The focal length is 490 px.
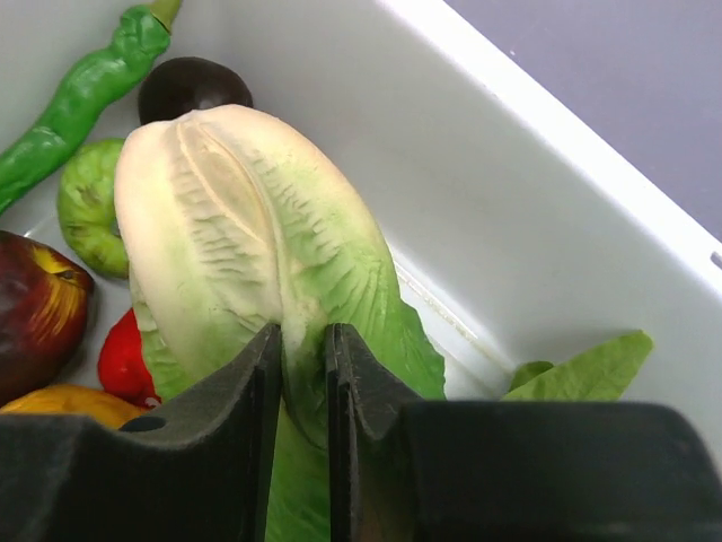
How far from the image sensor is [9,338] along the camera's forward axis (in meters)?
0.194

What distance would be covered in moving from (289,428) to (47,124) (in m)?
0.187

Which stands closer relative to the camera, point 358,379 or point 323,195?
point 358,379

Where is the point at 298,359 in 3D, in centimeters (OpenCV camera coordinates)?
(-1.8, 2.6, 14.1)

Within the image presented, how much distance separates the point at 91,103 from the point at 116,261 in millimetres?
76

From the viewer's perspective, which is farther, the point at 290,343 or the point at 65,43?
the point at 65,43

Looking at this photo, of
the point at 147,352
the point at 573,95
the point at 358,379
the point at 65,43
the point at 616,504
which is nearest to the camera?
the point at 616,504

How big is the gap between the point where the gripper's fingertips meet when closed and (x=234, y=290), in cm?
2.6

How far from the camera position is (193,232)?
0.155m

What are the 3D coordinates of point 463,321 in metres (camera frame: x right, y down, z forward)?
(0.066, 0.033, 0.325)

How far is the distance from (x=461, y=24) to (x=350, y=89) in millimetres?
62

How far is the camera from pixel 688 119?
8.92 inches

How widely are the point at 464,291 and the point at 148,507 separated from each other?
0.929ft

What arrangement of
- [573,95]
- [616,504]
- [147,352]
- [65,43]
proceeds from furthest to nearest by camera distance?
[573,95] → [65,43] → [147,352] → [616,504]

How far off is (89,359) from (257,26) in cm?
19.1

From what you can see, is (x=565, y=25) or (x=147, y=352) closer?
(x=147, y=352)

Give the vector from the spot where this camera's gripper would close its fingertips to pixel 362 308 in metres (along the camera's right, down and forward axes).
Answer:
(0.018, -0.007, 0.002)

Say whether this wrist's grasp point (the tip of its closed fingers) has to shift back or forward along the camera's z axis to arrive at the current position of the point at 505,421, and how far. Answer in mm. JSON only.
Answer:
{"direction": "back", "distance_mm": 114}

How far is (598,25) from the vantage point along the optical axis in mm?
216

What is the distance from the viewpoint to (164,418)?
2.92 inches

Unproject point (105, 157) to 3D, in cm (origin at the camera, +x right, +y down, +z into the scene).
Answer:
(-12.1, -5.4, 22.4)

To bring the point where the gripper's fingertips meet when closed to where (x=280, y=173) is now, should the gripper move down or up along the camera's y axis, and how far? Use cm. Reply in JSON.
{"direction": "up", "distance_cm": 5.0}

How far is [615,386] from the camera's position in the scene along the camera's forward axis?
0.257 meters

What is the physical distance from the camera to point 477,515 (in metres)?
0.030

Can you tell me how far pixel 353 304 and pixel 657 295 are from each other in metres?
0.158

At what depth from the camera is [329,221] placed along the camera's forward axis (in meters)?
0.154

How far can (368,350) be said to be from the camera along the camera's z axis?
0.116m
